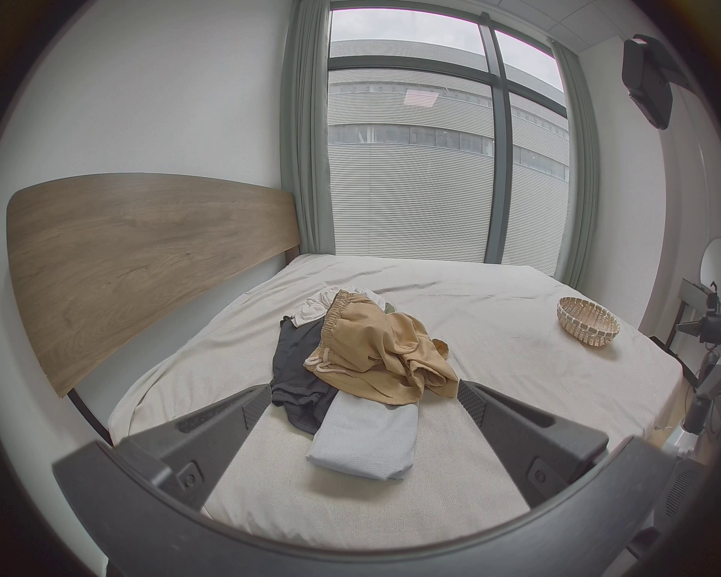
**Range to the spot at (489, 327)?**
I'd estimate 22.0 inches.

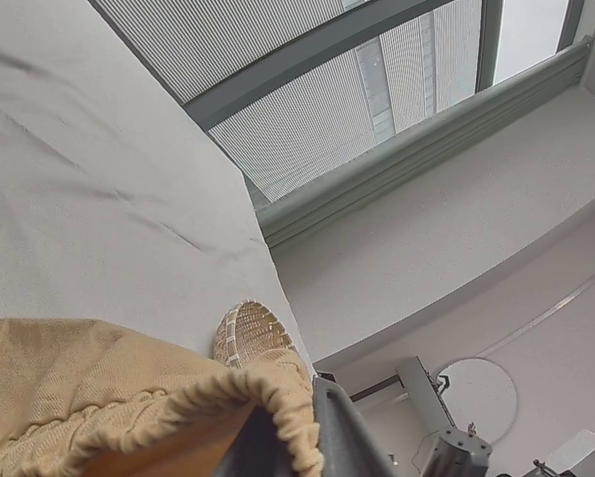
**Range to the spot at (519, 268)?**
I'd estimate 88.6 inches.

